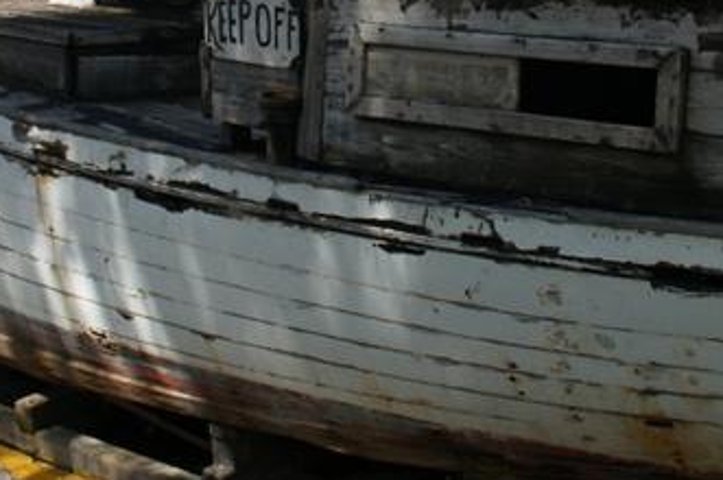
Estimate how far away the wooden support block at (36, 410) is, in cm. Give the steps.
Opposite edges: (12, 410), (60, 410)
Real size ≈ 17.8 cm
Size in pixels = 60 - 12 = 48 px
Focal length ≈ 1320 px
Depth = focal length × real size / size in pixels = 1320 × 17.8 / 48 = 489.5 cm
